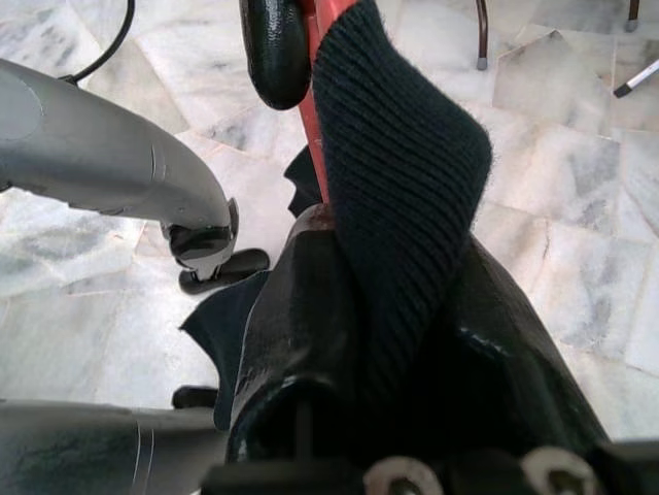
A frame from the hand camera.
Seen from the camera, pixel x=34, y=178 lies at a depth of 282 mm.
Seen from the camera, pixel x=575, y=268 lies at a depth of 905 mm.
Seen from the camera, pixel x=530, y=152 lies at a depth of 992 mm.
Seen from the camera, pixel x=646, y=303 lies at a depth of 883 mm.
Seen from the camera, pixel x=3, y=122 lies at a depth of 253 mm.
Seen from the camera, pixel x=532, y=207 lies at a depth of 948 mm.
